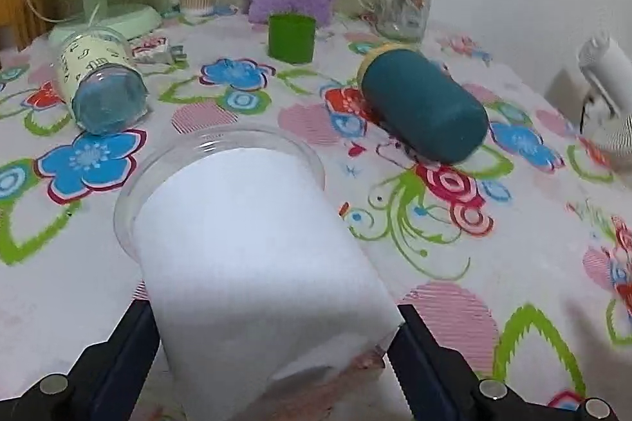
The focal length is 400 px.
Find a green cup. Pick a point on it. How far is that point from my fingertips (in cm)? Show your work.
Where the fingertips would meet: at (268, 304), depth ≈ 13.1 cm
Green cup: at (292, 33), depth ≈ 38.4 cm
Ahead = object depth - fingertip depth = 38.4 - 13.1 = 25.3 cm
Right of the fingertips ≈ 2.5 cm
Down from the fingertips ≈ -20.9 cm
Straight-line distance = sqrt(ahead^2 + right^2 + down^2) = sqrt(25.3^2 + 2.5^2 + (-20.9)^2) = 32.9 cm
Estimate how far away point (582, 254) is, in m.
0.205
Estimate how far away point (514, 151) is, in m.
0.297
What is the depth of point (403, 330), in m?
0.100
